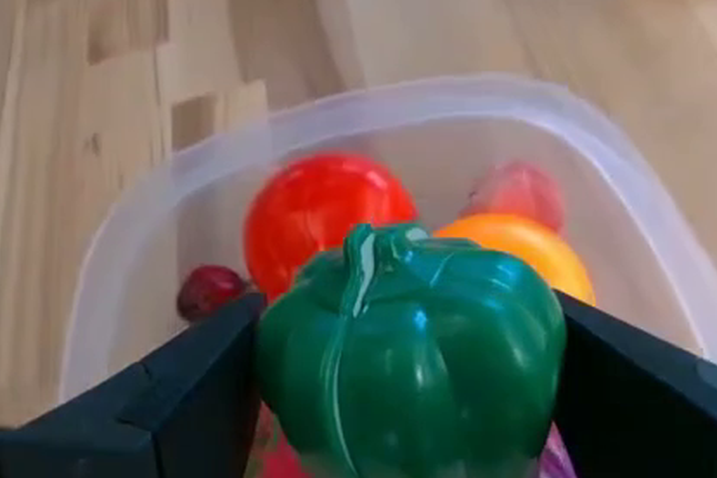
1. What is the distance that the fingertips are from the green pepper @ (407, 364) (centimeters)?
about 3.3 cm
